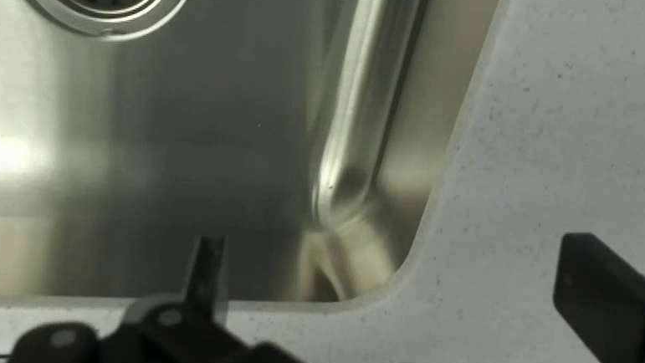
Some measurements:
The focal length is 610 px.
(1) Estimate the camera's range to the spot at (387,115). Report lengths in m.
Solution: About 0.440 m
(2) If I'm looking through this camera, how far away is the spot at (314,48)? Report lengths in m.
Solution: About 0.440 m
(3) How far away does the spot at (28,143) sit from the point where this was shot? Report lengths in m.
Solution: About 0.434 m
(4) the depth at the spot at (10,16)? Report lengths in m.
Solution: About 0.390 m
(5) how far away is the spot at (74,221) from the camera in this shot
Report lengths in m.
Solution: About 0.446 m
